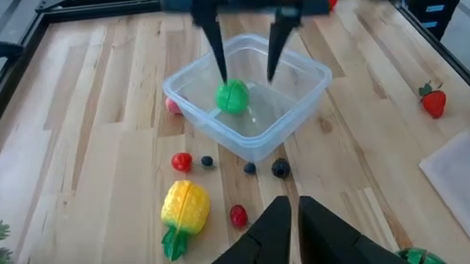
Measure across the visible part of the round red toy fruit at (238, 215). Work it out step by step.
Actual size ~ 2.4 cm
Edges: (235, 205), (241, 226)
Size in the image = sqrt((241 - 235)**2 + (226 - 205)**2) = 22 px
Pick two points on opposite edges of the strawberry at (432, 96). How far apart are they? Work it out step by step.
Actual size ~ 5.5 cm
Edges: (427, 83), (440, 117)
Size in the image = sqrt((440 - 427)**2 + (117 - 83)**2) = 36 px
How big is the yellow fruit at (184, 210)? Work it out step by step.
Actual size ~ 7.6 cm
Edges: (165, 254), (196, 185)
Size in the image = sqrt((196 - 165)**2 + (254 - 185)**2) = 76 px
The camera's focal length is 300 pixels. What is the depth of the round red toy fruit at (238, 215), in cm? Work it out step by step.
Distance = focal length * actual size / size in the image = 300 * 2.4 / 22 = 32.7 cm
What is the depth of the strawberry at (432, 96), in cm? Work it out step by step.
Distance = focal length * actual size / size in the image = 300 * 5.5 / 36 = 45.8 cm
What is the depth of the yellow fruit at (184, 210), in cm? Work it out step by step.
Distance = focal length * actual size / size in the image = 300 * 7.6 / 76 = 30.0 cm
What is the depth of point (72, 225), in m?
0.338
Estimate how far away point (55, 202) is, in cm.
35.7
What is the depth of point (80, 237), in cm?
32.9
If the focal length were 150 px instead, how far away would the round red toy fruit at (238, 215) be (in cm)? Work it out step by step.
Distance = focal length * actual size / size in the image = 150 * 2.4 / 22 = 16.4 cm
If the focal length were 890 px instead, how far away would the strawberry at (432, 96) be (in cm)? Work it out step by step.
Distance = focal length * actual size / size in the image = 890 * 5.5 / 36 = 136.0 cm
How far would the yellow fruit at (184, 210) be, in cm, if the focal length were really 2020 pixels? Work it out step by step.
Distance = focal length * actual size / size in the image = 2020 * 7.6 / 76 = 202.0 cm
